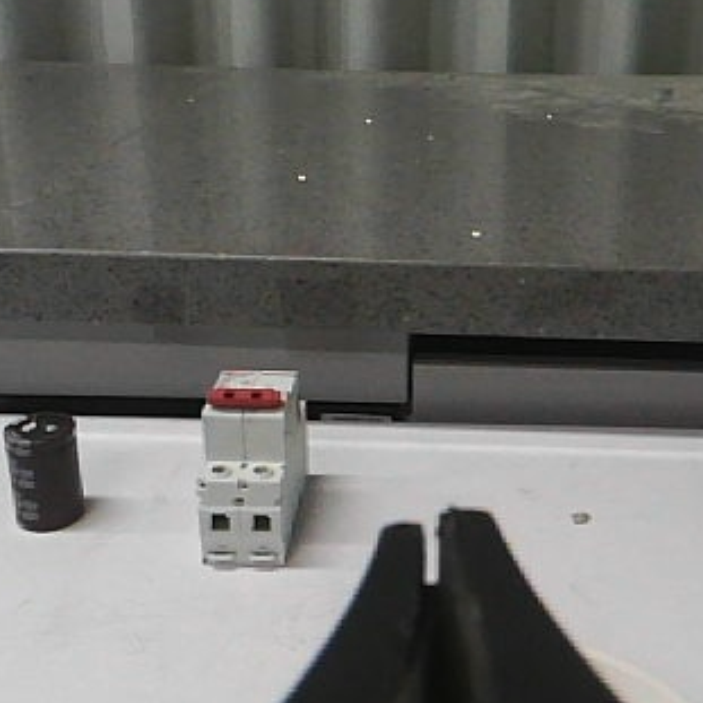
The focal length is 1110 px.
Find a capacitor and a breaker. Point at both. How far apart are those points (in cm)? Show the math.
Capacitor: at (39, 444), depth ≈ 48.2 cm
Breaker: at (256, 428), depth ≈ 46.8 cm
Difference across the image ≈ 9.6 cm
Depth difference = 48.2 − 46.8 = 1.4 cm
Distance = √(difference across the image² + depth difference²) = √(9.6² + 1.4²) = 9.7 cm
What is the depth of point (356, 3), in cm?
111.7
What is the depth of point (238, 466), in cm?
46.9
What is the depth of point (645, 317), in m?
0.559
